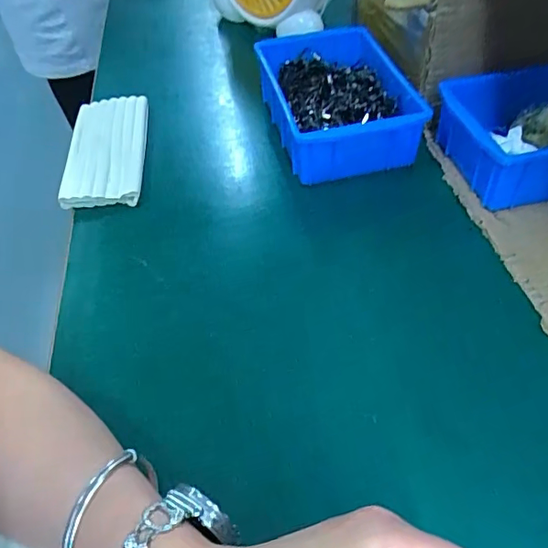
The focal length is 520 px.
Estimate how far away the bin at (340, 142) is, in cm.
55.6
